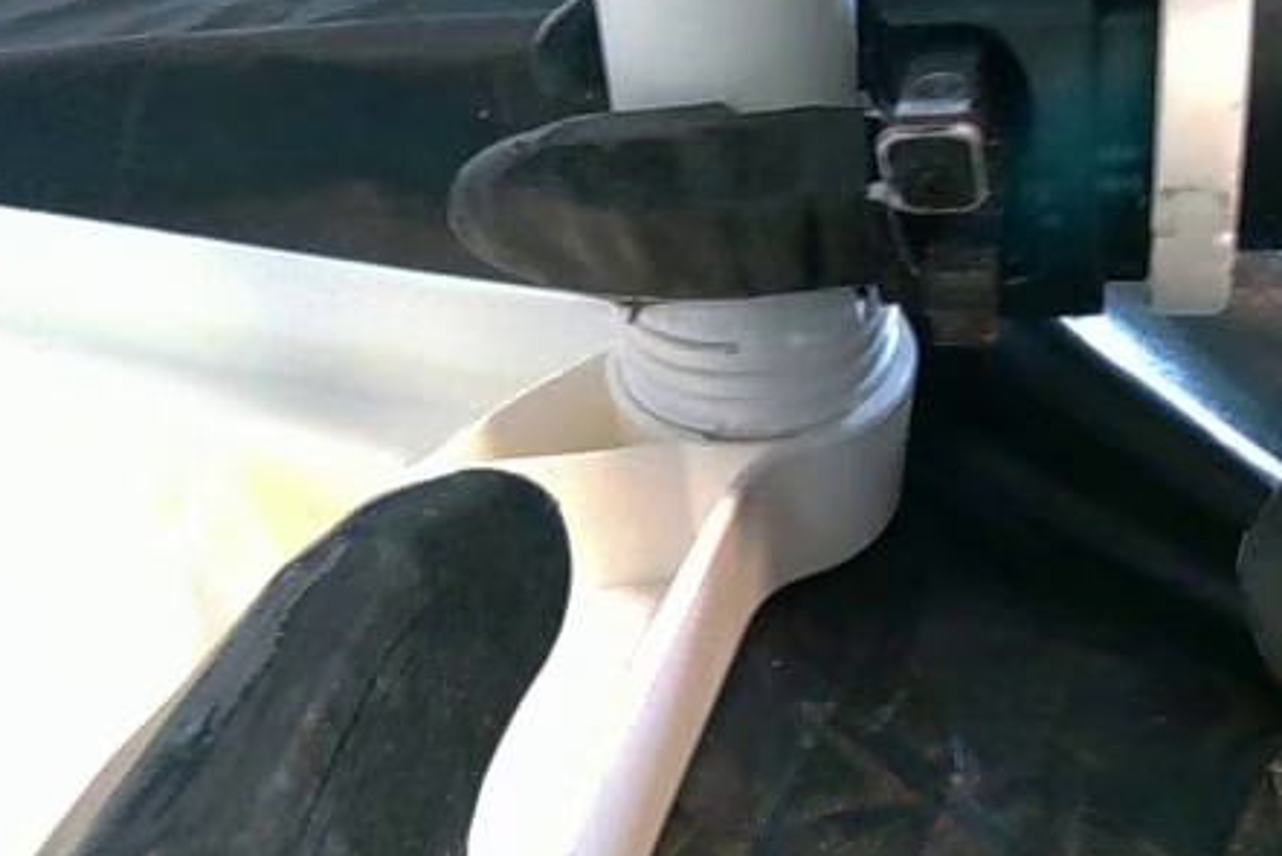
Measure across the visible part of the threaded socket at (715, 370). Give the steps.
Real size ≈ 4.9 cm
Edge pixels: (607, 379), (914, 356)
Apparent size = √((914 − 607)² + (379 − 356)²) = 308 px
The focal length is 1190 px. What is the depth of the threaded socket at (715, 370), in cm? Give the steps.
Depth = focal length × real size / apparent size = 1190 × 4.9 / 308 = 18.9 cm
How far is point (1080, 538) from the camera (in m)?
0.198
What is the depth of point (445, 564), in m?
0.077
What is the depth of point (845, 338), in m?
0.177
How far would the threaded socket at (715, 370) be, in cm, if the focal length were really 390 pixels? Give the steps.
Depth = focal length × real size / apparent size = 390 × 4.9 / 308 = 6.2 cm
